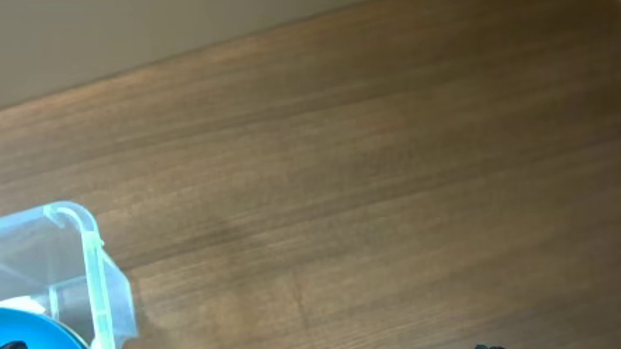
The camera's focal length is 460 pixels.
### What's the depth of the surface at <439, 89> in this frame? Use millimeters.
532 mm

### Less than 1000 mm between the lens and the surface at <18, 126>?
yes

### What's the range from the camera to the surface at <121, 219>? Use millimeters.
444 mm

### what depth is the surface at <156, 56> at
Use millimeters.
521 mm

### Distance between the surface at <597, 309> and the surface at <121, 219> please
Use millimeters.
461 mm

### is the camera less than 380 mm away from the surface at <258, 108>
no

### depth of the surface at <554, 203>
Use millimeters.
479 mm

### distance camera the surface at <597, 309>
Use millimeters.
436 mm

